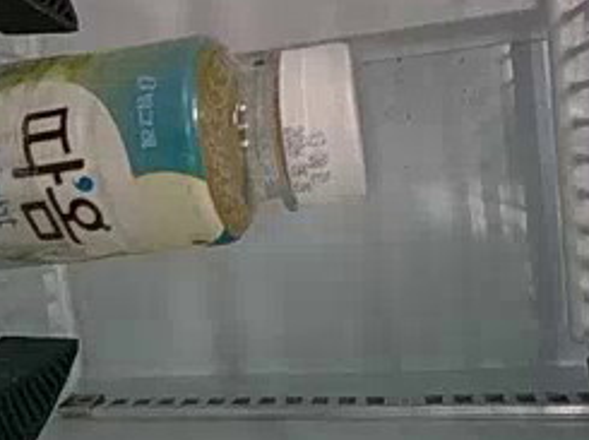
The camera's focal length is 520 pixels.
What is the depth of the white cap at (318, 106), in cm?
12.2
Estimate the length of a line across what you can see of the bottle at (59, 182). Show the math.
True size ≈ 5.2 cm
Edge pixels: (45, 60), (68, 261)
Size in pixels = sqrt((68 - 45)^2 + (261 - 60)^2) = 202 px
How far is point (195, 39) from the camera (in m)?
0.128
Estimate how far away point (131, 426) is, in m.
0.271
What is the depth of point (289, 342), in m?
0.299
